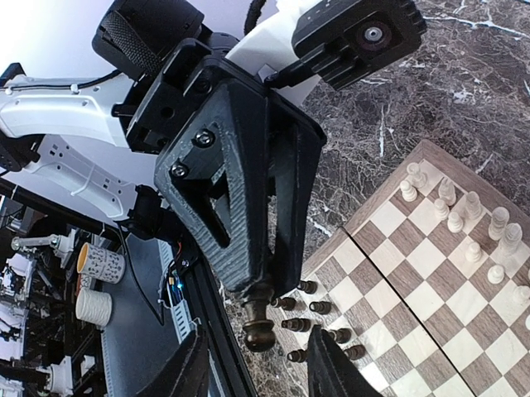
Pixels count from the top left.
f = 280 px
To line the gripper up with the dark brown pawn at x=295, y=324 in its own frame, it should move 0.038 meters to the right and 0.148 meters down.
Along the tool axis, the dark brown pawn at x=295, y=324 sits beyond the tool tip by 0.129 meters.
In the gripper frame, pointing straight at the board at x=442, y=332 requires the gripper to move down.
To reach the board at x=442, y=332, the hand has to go right.
